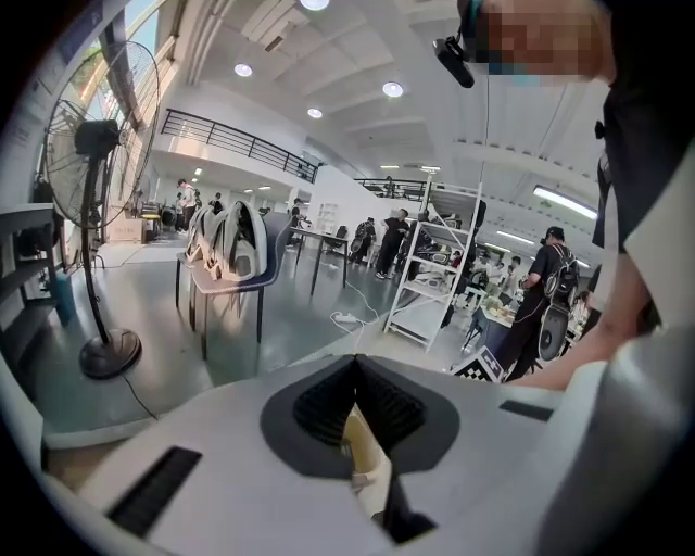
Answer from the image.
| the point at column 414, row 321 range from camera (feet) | 6.9 |
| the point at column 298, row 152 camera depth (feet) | 16.8 |
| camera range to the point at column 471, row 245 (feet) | 4.8 |
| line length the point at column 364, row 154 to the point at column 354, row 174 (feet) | 3.1 |
